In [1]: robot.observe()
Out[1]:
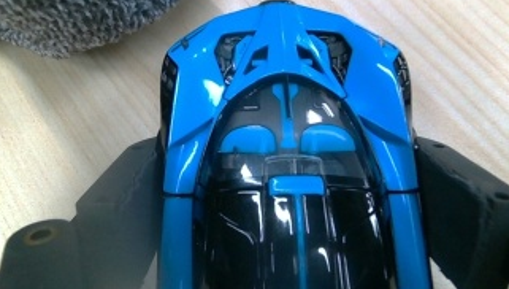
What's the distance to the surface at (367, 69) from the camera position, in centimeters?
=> 8.1 centimetres.
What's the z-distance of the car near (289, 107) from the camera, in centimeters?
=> 7.7 centimetres.
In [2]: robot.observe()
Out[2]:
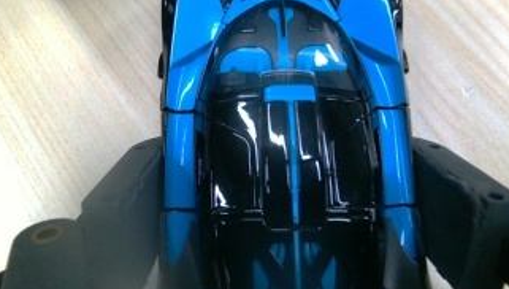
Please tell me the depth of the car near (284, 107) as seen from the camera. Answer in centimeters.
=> 7.4 centimetres.
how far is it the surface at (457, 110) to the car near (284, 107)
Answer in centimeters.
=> 7.3 centimetres.
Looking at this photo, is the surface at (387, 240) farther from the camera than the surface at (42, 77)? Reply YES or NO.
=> NO.
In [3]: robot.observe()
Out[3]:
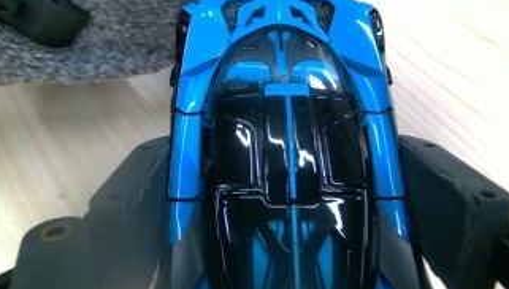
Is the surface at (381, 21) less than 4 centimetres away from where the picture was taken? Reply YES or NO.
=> NO.
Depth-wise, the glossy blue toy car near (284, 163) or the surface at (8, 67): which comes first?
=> The glossy blue toy car near (284, 163).
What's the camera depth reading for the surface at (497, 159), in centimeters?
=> 18.5 centimetres.
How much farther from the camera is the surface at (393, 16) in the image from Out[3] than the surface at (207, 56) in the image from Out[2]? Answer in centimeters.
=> 14.5 centimetres.
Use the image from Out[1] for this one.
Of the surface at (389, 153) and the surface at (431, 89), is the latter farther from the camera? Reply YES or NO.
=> YES.
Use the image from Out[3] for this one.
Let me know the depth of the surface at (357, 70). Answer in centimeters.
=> 9.0 centimetres.
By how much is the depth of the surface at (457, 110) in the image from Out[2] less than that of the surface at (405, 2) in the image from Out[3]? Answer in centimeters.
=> 11.7 centimetres.
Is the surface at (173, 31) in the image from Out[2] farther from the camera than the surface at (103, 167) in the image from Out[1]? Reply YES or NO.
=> NO.
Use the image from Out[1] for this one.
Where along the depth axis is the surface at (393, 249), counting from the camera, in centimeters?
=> 6.9 centimetres.
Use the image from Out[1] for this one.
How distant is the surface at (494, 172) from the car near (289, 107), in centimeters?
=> 7.6 centimetres.
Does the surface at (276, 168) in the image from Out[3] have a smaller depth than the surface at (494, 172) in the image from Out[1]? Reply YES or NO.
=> YES.
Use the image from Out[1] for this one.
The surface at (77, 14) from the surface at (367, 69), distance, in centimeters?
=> 7.3 centimetres.
